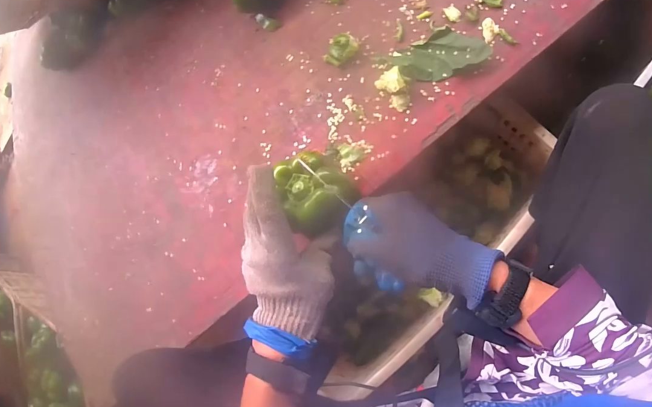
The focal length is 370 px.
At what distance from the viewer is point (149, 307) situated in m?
0.488

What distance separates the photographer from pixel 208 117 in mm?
510

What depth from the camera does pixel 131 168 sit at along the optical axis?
535 mm

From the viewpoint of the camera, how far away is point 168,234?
49.7 centimetres

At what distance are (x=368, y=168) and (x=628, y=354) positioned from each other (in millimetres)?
336

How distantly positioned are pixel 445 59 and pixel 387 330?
45.6 cm

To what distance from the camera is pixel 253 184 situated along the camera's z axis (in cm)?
33.8

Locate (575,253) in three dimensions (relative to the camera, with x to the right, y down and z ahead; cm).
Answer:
(22.7, 5.2, 28.7)

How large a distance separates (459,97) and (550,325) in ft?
0.912

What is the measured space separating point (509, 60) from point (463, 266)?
10.99 inches

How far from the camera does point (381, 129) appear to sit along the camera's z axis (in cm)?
42.7

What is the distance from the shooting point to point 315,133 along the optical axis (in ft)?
1.489

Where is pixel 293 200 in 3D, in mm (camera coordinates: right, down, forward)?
(-32, -2, 366)

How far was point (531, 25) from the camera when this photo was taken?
0.383 meters

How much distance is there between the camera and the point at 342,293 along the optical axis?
0.640 m

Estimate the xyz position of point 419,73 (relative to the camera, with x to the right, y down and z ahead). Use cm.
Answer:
(10.9, -15.6, 41.8)

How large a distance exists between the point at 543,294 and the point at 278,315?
0.761ft
